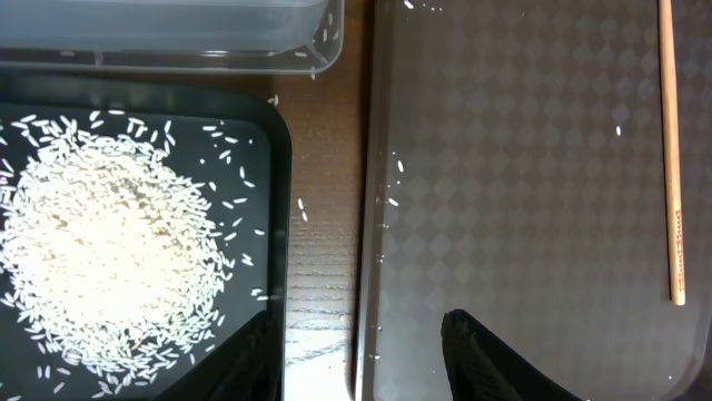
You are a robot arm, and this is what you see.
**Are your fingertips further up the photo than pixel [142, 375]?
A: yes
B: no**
A

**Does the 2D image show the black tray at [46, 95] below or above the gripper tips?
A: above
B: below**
A

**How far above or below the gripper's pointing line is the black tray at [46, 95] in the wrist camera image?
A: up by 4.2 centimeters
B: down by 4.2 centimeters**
A

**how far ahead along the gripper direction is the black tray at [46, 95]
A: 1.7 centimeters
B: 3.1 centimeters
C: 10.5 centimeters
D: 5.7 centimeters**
C

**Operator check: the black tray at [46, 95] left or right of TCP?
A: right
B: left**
B

